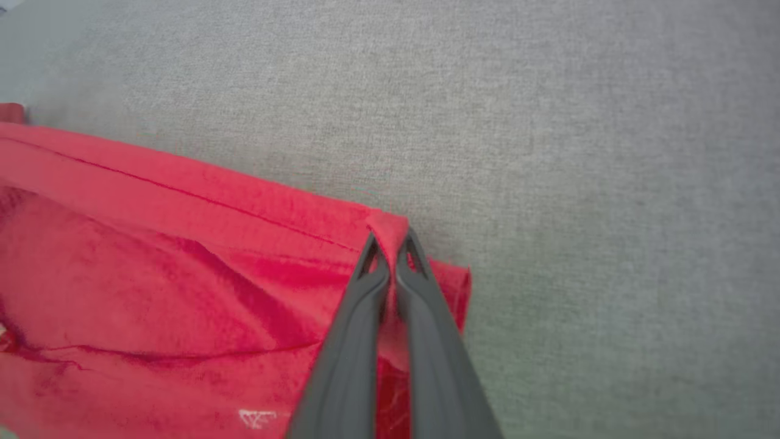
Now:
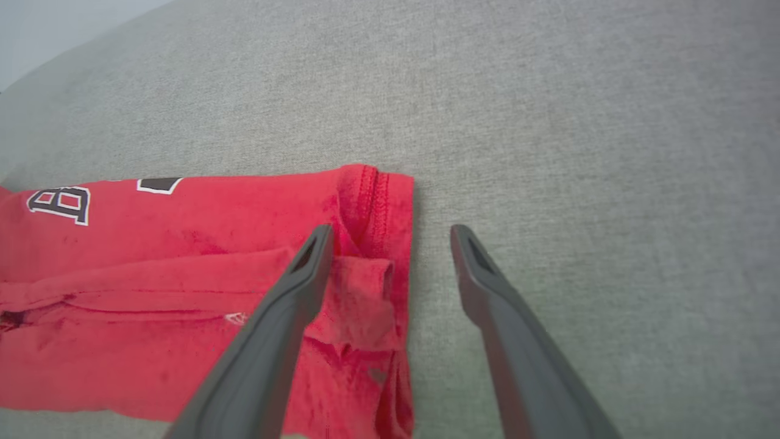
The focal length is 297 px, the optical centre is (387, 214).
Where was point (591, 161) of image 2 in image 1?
[692, 362]
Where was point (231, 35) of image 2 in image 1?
[267, 34]
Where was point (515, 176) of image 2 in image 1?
[603, 358]
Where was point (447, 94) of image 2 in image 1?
[538, 220]
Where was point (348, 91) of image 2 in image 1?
[413, 177]
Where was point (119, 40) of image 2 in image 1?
out of view
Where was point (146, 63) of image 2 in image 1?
[160, 44]
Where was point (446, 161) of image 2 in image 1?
[524, 316]
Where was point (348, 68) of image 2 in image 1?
[416, 140]
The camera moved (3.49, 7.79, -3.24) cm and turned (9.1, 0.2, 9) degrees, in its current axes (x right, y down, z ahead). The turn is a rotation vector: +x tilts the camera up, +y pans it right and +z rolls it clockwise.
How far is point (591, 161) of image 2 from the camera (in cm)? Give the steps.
Same point in image 1: (692, 362)
Lens distortion: too large to triangulate
Estimated depth ≈ 13.1 cm
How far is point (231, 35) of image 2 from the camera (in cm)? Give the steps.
Same point in image 1: (267, 34)
Lens distortion: small
Corrected for the turn = (267, 34) rotated by (-9.1, -0.2, -9) degrees = (253, 112)
Disparity in y = 112 - 35 = 77 px
Pixels from centre = 112 - 214 = -102 px
Depth = (focal length * move down - pixels from centre * move ahead) / disparity = (297 * 7.79 - (-102) * (-3.24)) / 77 = (2313.63 - 330.48) / 77 = 1983.15 / 77 = 25.8 cm
